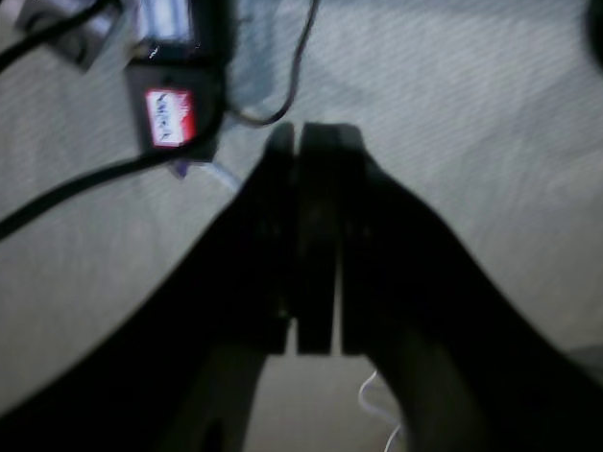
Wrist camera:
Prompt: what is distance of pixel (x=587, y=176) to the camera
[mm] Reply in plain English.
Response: Close to 299 millimeters.

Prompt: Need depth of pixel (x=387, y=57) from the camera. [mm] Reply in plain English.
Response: 259 millimeters from the camera.

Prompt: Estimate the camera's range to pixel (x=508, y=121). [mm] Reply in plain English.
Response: The depth is 279 millimeters.

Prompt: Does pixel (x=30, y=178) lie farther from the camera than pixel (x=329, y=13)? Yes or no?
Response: yes

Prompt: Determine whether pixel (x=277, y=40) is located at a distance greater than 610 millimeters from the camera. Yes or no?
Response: no

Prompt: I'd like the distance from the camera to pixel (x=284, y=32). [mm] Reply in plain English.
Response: The camera is 254 millimeters from pixel (x=284, y=32).

